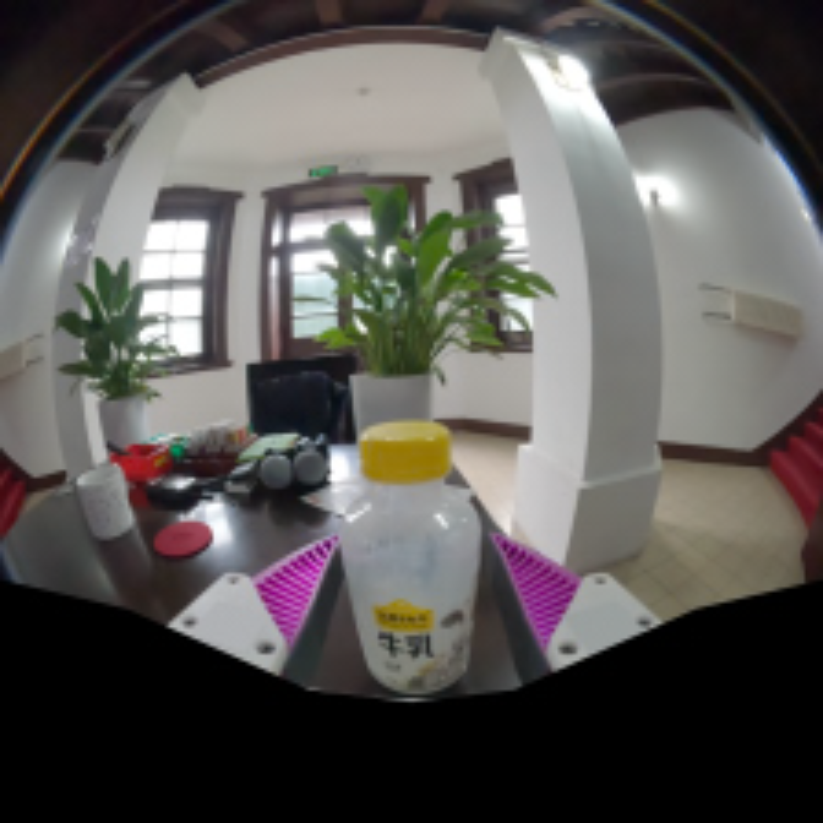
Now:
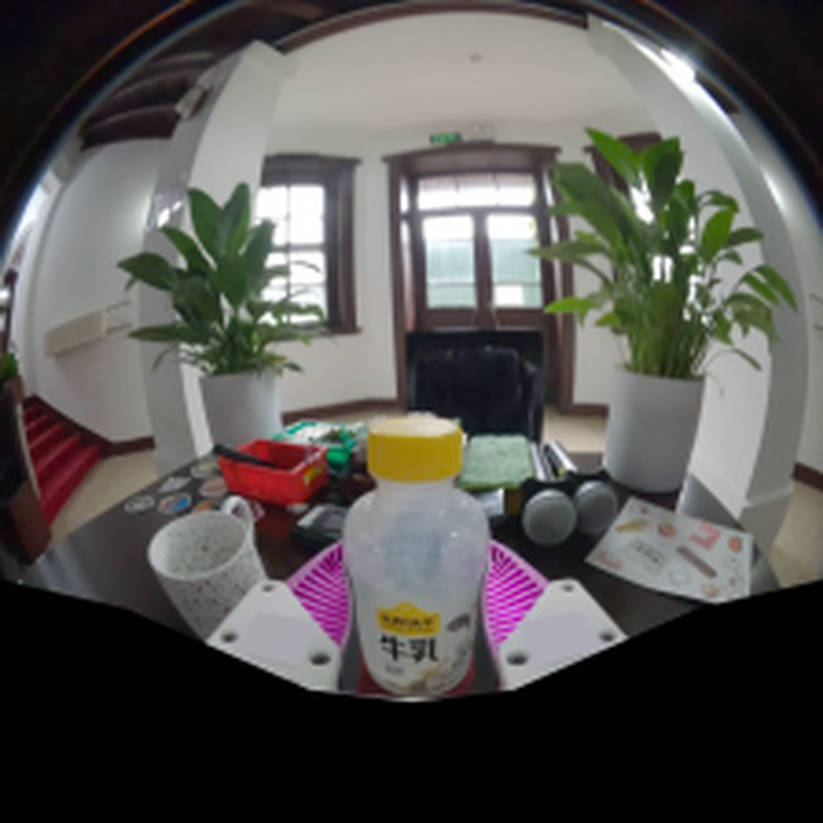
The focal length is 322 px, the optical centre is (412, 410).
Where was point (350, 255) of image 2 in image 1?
[224, 289]
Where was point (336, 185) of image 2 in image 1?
[218, 219]
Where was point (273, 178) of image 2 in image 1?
[165, 211]
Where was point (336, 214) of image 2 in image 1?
[215, 249]
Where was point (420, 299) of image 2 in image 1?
[286, 330]
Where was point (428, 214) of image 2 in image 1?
[298, 248]
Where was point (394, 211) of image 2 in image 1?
[266, 245]
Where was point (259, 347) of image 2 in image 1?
[132, 379]
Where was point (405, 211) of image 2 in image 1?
[277, 245]
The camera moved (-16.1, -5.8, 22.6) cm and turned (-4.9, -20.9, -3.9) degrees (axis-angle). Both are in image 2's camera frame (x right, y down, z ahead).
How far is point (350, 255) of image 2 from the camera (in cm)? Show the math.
In image 1: (224, 289)
Lens distortion: too large to triangulate
Depth by eye ≈ 312.2 cm
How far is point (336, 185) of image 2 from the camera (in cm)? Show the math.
In image 1: (218, 219)
Lens distortion: too large to triangulate
Depth by eye ≈ 294.7 cm
